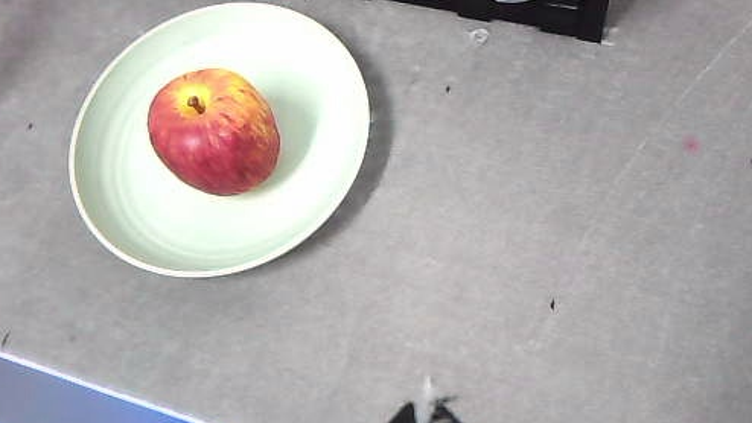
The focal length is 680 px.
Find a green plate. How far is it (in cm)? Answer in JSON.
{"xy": [168, 228], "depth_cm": 44.5}
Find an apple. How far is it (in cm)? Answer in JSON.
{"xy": [212, 130], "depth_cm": 39.0}
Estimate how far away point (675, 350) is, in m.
0.386
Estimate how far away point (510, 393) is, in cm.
39.0
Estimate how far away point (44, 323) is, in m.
0.441
